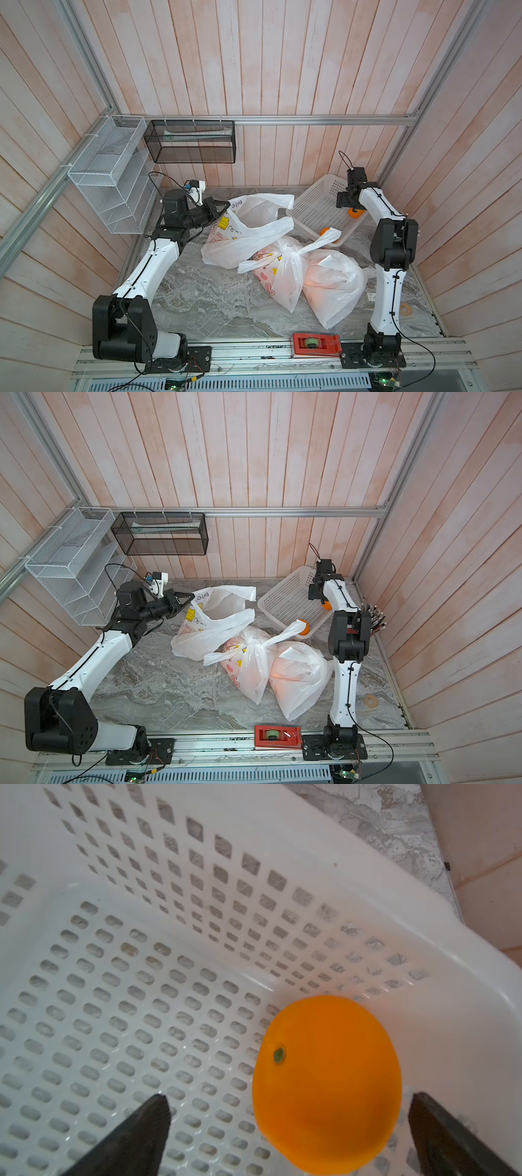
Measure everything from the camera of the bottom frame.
Before grasping the white perforated basket near (492, 976), what lateral and vertical alignment move is needed in centimeters? 7.1 cm to the right and 4.4 cm up in the end effector's frame.
fingertips to the white perforated basket near (492, 976), forward component along the gripper's pointing direction only in centimeters? The white perforated basket near (492, 976) is 1.7 cm ahead.
